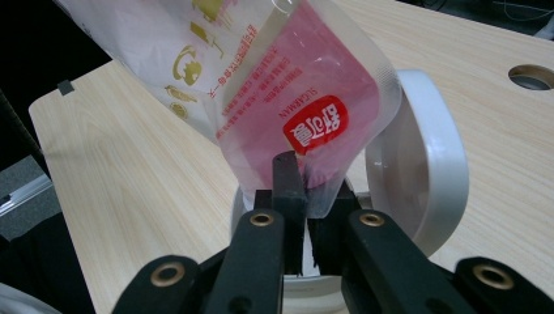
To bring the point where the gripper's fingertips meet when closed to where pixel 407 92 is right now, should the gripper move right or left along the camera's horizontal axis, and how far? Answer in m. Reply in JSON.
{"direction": "right", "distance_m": 0.033}

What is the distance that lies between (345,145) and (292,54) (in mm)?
33

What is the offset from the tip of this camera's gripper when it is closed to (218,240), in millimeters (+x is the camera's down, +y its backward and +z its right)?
(75, -164, -65)

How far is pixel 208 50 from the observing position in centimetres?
12.2

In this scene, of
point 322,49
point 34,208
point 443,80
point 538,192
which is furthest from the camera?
point 34,208

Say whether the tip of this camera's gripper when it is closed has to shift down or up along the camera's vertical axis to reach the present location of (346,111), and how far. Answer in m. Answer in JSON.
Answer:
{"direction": "up", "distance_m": 0.020}

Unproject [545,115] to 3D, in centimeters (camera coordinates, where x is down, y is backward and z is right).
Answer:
(-4.4, -30.1, 28.7)

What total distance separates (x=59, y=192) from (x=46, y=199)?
1.030m

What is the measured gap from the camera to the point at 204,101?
0.448 ft

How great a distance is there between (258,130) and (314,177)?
32 millimetres

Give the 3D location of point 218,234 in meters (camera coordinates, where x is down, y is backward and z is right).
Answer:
(0.077, -0.280, -0.057)

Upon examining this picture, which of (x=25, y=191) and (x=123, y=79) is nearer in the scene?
(x=123, y=79)

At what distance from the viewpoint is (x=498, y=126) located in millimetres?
303

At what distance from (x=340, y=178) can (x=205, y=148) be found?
28.5 cm

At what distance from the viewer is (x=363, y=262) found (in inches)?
2.47

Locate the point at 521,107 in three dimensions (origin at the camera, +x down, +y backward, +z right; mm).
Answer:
(-54, -313, 272)

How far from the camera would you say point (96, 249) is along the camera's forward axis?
0.292m

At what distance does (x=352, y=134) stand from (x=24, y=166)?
1.633 metres

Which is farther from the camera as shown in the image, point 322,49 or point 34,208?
point 34,208

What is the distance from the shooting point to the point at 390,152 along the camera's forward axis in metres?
0.155

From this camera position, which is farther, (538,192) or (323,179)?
(538,192)

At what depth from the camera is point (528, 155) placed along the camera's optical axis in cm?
27.7

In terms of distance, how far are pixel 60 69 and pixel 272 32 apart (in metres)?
1.148

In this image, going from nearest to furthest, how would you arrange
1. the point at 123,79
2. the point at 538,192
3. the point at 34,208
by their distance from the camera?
the point at 538,192, the point at 123,79, the point at 34,208

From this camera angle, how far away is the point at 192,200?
1.013 feet

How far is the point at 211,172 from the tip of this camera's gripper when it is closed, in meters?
0.233

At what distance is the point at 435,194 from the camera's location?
0.089 m
